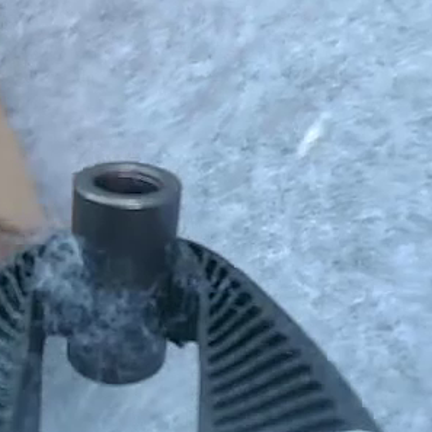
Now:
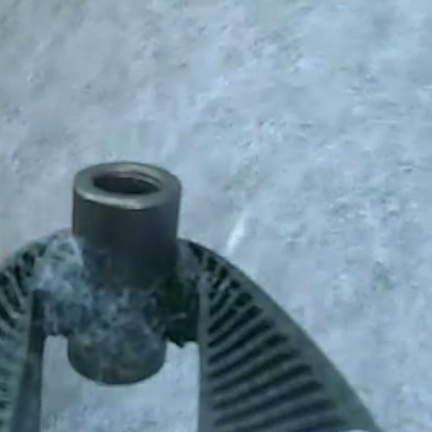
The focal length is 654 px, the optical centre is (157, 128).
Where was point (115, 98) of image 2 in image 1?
out of view
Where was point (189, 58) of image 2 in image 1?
out of view
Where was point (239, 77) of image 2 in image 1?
out of view
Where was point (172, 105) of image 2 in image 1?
out of view
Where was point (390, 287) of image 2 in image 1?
out of view
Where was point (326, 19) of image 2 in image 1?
out of view
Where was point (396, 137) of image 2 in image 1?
out of view
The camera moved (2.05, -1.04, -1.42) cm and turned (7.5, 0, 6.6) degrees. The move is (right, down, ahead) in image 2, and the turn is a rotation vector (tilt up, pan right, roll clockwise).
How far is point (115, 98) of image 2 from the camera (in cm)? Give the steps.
Same point in image 1: out of view, so can't triangulate
Depth by eye ≈ 22.5 cm
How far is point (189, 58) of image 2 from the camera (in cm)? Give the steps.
Same point in image 1: out of view, so can't triangulate
Depth by eye ≈ 22.0 cm
